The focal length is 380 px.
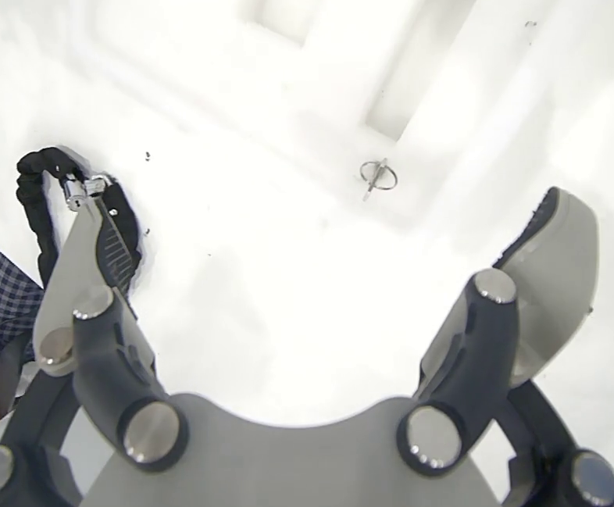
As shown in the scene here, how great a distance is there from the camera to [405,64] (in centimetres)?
17.8

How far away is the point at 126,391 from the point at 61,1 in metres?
0.381

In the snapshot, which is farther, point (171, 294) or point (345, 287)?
point (171, 294)

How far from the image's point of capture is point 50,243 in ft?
1.486

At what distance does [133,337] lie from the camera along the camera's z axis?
0.087m

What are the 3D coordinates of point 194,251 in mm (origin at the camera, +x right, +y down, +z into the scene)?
(-107, -3, 358)

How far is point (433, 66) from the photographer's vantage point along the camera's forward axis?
0.566ft

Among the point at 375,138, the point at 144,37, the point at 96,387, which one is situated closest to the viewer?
the point at 96,387

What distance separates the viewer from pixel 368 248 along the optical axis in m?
0.276

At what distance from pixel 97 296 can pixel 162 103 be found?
0.661 ft

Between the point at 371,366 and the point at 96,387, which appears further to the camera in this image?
the point at 371,366

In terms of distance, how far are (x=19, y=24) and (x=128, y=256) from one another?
0.260 meters

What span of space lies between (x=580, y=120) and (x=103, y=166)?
0.395 metres

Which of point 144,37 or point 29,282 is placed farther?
point 29,282

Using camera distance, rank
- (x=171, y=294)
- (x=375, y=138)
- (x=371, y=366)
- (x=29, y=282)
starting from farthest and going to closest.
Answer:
(x=29, y=282), (x=171, y=294), (x=371, y=366), (x=375, y=138)

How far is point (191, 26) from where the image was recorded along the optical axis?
21.6 cm

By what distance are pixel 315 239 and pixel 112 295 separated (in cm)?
21.0

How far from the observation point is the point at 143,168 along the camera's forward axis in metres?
0.338

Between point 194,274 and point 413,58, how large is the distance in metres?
0.284

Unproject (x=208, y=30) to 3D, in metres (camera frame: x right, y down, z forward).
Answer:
(-0.064, -0.140, 0.213)

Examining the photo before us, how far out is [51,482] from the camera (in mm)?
78

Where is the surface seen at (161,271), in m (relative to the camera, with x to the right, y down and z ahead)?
(-0.152, 0.018, 0.394)

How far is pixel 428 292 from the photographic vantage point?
272 mm
